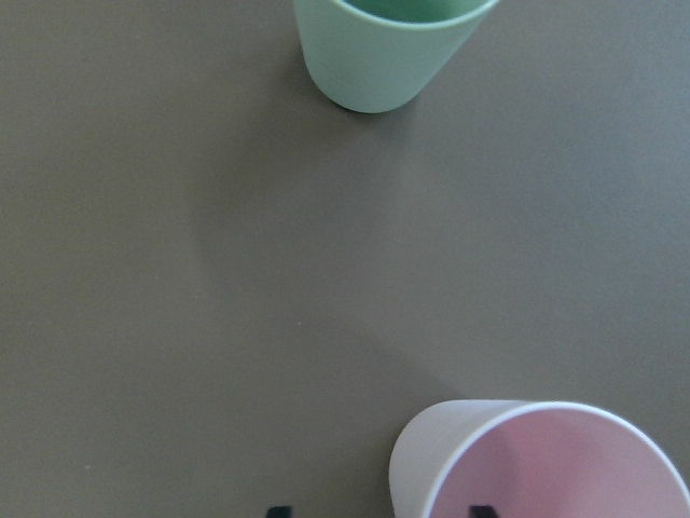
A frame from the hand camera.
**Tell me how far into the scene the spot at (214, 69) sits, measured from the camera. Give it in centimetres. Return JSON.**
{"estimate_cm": 21.8}

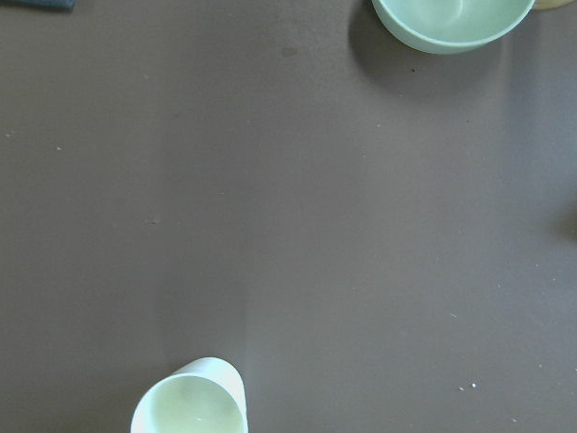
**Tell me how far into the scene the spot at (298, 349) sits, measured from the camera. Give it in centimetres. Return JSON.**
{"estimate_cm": 36.8}

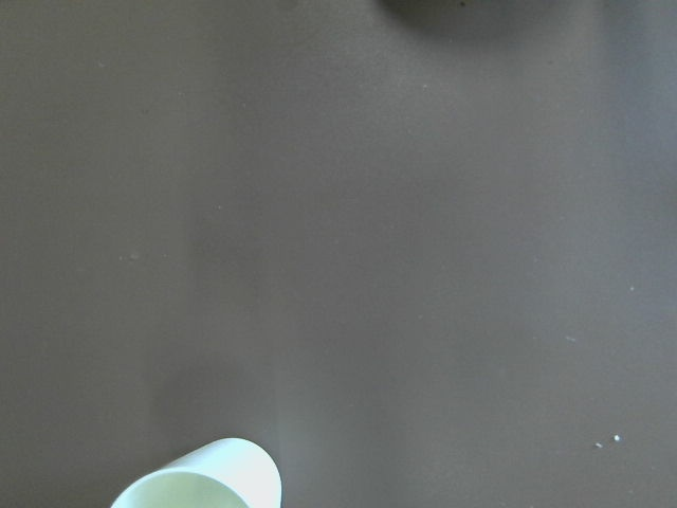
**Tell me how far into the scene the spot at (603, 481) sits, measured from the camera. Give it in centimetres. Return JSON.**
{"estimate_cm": 27.6}

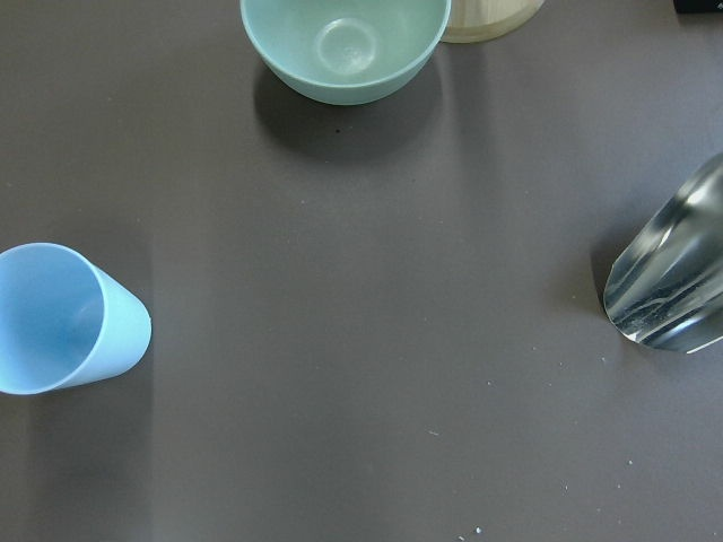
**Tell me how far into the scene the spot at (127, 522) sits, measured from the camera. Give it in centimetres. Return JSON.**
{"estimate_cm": 31.4}

